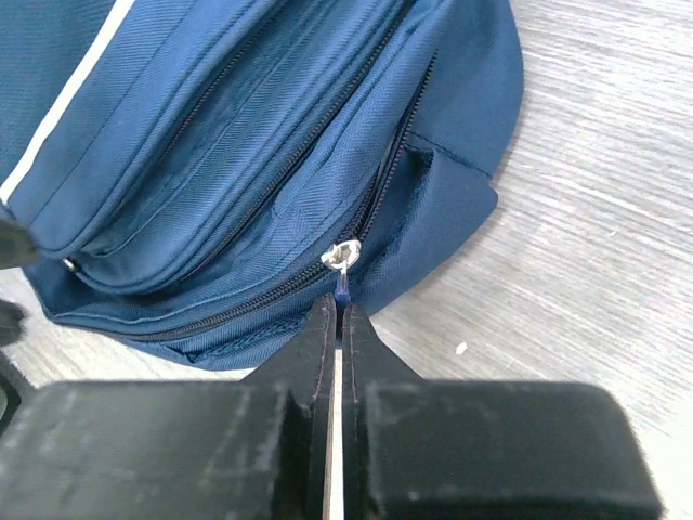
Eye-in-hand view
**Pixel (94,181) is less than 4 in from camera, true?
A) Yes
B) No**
B)

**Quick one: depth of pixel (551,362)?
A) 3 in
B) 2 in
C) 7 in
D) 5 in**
C)

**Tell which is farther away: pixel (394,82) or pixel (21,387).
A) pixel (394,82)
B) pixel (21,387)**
B)

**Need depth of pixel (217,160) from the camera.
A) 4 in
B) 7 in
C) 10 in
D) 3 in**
B)

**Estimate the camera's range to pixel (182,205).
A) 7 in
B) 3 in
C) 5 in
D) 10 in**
A)

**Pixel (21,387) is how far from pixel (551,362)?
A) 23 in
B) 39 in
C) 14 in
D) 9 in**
C)

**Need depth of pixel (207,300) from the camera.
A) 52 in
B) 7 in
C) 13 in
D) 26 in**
B)

